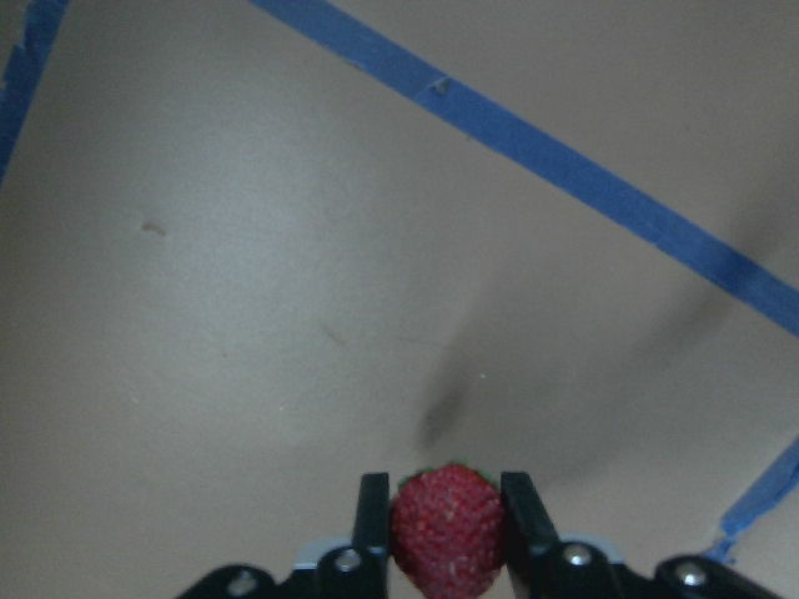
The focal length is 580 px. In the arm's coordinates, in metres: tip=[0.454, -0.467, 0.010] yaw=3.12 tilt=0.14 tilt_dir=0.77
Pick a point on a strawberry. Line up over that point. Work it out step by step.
Strawberry: pixel (448, 535)
Where the gripper would land: (445, 510)
Offset right in the picture ≈ 0.002 m
Offset up in the picture ≈ 0.008 m (measured in the arm's xy plane; from this camera angle, the point appears below the landing spot)
Picture right, in the arm's axes = (cos(yaw), sin(yaw)) = (cos(3.12), sin(3.12)) = (-1.000, 0.022)
Picture up, in the arm's axes = (-sin(yaw), cos(yaw)) = (-0.022, -1.000)
Move = offset right × picture right + offset up × picture up = 0.002 × (-1.000, 0.022) + 0.008 × (-0.022, -1.000) = (-0.002, -0.008) m
Goal = tip + move = (0.454, -0.467) + (-0.002, -0.008) = (0.452, -0.475) m
Length of the move = √((-0.002)² + (-0.008)²) = 0.008 m
Lined up to begin with (within 0.02 m)? 0.008 < 0.02, so yes
